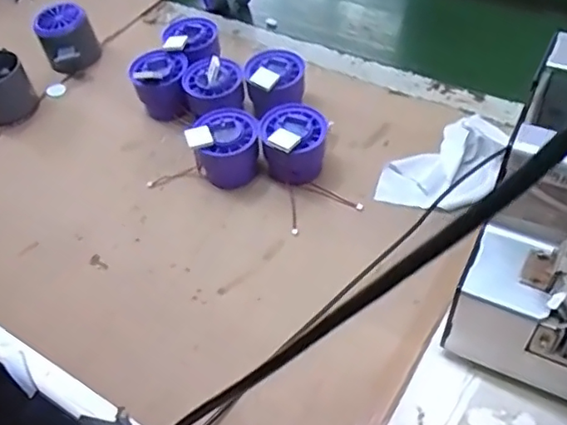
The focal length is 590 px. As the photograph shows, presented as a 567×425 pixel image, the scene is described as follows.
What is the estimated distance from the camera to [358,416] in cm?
38.6

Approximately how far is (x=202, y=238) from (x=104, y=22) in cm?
44.2

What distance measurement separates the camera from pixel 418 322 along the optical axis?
0.43 meters

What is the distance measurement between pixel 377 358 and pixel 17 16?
648 millimetres

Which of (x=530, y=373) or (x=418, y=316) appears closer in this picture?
(x=530, y=373)

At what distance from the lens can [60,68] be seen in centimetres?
62.8

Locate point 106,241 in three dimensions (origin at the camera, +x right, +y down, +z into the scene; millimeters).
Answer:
(-150, 25, 491)

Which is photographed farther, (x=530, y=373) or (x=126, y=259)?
(x=126, y=259)

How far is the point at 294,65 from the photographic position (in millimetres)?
550

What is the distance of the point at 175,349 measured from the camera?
0.42 metres

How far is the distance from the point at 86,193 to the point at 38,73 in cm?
16.9

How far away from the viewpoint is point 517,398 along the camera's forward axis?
39.1 cm

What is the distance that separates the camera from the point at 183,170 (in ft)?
1.76

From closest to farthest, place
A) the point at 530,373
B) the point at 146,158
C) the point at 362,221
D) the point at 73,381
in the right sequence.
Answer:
1. the point at 530,373
2. the point at 73,381
3. the point at 362,221
4. the point at 146,158

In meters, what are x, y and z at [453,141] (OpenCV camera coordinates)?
(0.148, -0.062, 0.521)

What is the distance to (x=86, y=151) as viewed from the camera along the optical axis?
0.57 metres

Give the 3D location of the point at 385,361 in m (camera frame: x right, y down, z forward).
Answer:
(0.070, 0.103, 0.411)

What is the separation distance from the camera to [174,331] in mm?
433

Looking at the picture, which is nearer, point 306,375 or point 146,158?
point 306,375

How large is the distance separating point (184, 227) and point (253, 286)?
81mm

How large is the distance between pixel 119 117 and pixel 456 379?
40.2 centimetres

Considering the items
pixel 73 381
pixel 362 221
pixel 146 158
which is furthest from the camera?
pixel 146 158

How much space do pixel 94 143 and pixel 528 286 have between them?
1.364 ft
